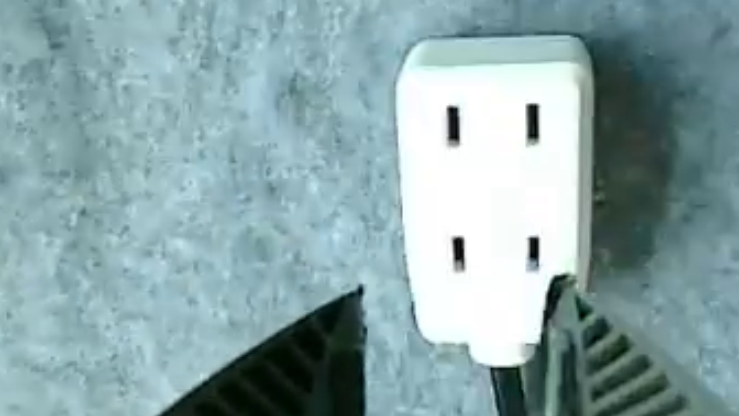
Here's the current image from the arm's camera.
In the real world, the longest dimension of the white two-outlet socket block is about 5.4 centimeters.
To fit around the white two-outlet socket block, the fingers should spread 2.9 centimeters.
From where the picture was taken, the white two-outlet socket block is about 14.9 centimeters away.
